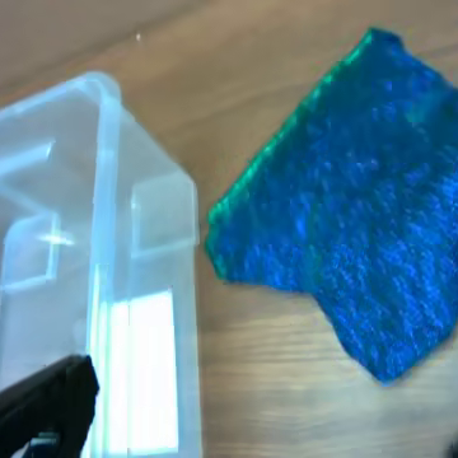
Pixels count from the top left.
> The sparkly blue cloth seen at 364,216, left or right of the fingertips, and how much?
right 0.053 m
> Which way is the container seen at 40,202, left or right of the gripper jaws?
left
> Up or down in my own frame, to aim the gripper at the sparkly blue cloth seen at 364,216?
down
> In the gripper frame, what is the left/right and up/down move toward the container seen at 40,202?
left 0.241 m, down 0.073 m
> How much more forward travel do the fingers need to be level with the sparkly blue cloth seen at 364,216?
approximately 0.196 m
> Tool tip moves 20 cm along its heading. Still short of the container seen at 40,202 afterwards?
yep
